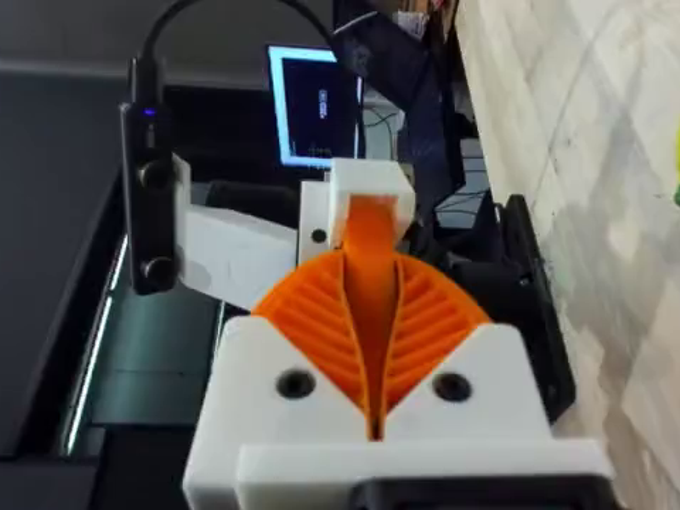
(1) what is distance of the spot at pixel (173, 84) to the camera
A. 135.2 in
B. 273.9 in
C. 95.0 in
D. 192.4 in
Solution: A.
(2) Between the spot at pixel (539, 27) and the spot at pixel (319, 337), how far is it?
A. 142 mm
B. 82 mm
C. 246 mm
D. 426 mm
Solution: D.
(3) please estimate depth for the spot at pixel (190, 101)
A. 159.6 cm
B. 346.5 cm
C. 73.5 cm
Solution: B.
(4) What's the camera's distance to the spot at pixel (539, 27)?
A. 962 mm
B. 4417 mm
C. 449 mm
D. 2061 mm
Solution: C.
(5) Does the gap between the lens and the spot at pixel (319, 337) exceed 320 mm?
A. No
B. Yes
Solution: A.
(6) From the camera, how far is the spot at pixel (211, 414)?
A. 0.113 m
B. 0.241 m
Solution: A.
